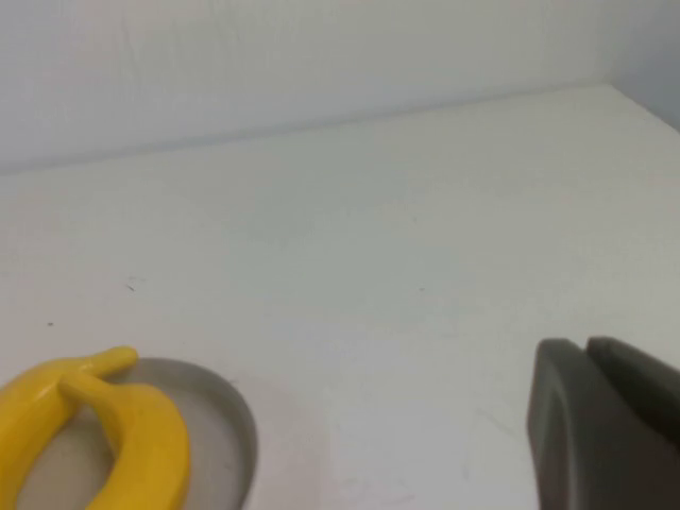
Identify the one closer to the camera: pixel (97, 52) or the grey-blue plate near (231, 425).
The grey-blue plate near (231, 425).
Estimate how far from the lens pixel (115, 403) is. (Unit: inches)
13.1 inches.
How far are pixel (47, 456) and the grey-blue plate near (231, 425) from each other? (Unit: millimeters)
101 millimeters.
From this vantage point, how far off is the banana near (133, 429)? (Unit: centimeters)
30.6 centimeters.
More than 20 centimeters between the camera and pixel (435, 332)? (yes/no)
Yes.
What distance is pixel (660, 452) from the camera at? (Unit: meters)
0.080 meters.
